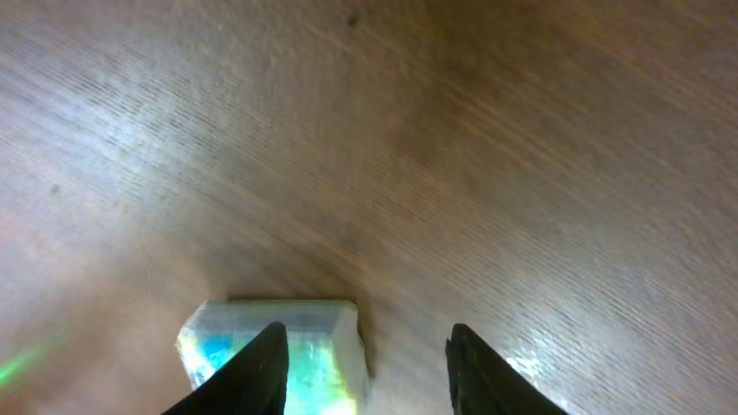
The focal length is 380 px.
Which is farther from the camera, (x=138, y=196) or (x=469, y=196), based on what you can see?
(x=138, y=196)

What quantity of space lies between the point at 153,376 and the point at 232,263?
4.42 inches

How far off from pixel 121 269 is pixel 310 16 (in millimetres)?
158

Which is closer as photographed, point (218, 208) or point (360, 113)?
point (360, 113)

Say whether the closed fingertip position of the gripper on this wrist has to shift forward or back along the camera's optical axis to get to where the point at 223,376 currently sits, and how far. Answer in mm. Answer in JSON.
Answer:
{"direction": "back", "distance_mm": 30}

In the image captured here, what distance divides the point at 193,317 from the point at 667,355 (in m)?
0.186

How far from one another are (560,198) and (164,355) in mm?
214

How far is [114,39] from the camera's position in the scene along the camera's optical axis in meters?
0.140

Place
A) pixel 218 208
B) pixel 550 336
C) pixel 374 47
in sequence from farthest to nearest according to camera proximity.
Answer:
pixel 218 208
pixel 550 336
pixel 374 47

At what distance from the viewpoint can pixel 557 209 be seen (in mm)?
119

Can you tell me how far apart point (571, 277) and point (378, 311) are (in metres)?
0.073

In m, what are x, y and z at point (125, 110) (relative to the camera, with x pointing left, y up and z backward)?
(0.098, 0.039, -0.151)

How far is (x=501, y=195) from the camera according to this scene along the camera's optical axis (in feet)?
0.400

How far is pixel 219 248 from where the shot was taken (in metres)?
0.165

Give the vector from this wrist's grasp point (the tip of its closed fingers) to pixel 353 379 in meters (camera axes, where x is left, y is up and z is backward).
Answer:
(0.005, -0.035, -0.056)

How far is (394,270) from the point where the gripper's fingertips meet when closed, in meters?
0.052

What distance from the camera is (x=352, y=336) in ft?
0.507

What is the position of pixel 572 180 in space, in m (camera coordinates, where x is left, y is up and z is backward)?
(-0.064, 0.008, -0.114)

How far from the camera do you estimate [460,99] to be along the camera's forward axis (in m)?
0.114

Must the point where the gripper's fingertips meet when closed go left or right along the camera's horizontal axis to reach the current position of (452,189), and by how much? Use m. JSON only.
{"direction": "right", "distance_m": 0.029}

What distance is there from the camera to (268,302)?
166mm

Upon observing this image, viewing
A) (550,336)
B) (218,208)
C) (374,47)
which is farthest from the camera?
(218,208)

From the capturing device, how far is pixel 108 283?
197 millimetres

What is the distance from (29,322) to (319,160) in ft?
0.777

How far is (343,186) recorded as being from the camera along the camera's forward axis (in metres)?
0.137

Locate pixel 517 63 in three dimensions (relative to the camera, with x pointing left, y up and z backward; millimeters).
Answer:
(-43, 41, -107)
